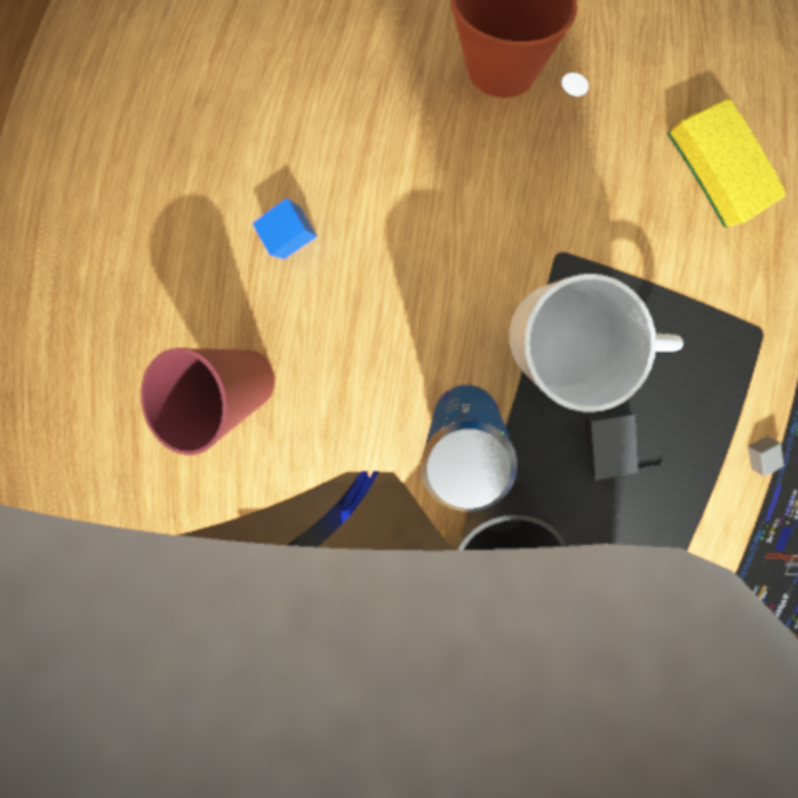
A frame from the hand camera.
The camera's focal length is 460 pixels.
1. how far in front of the tool tip is the cup seen at (195,394), along the approach
Give it in inches.
8.0
2. how far in front of the tool tip is the mug seen at (586,341), along the approach
Give it in inches.
9.6
3. how far in front of the tool tip is the cup seen at (511,22), along the approach
Give it in inches.
8.6
4. how far in front of the tool tip is the block seen at (285,230), along the approach
Give it in inches.
8.7
5. how far in front of the tool tip is the coin seen at (574,85), along the approach
Give it in inches.
9.8
6. how far in front of the tool tip is the sponge seen at (727,163), along the approach
Give it in inches.
8.4
